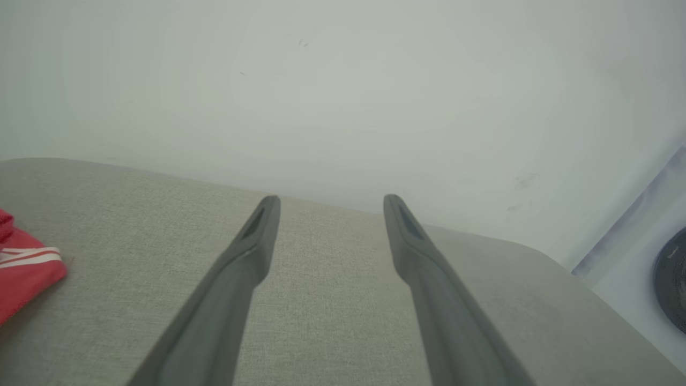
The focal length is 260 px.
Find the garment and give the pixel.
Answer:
(24, 273)

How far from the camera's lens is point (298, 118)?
1.951 ft

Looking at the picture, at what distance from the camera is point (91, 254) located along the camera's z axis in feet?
0.805

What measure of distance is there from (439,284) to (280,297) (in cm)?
23.9

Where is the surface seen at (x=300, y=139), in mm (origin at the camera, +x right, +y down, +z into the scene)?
(-94, -106, 618)

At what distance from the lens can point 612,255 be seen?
94.1cm

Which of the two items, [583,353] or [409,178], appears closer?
[583,353]

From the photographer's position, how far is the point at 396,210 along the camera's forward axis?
94 millimetres

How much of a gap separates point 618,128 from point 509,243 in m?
0.561

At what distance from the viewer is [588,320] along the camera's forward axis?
0.417 meters

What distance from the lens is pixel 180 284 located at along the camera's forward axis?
248 mm

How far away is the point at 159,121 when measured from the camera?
0.554 meters

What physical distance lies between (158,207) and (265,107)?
12.47 inches

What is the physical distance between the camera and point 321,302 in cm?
28.0

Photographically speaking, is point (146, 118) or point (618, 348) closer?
point (618, 348)

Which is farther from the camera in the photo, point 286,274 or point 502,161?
point 502,161

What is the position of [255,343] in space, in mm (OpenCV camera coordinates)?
(-74, 137, 222)

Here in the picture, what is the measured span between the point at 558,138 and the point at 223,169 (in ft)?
3.013
